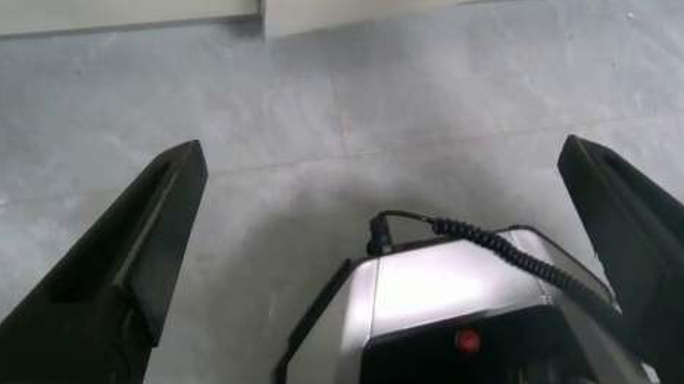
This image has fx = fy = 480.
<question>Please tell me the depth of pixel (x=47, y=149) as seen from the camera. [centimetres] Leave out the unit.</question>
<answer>76.2</answer>
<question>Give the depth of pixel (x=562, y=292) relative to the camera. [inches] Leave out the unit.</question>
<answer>23.7</answer>
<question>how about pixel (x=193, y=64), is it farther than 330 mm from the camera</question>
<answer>yes</answer>
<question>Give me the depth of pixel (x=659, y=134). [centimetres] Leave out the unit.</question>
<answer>96.7</answer>
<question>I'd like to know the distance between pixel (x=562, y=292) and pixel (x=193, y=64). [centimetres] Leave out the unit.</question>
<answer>67.9</answer>
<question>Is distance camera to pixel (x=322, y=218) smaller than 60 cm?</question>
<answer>no</answer>
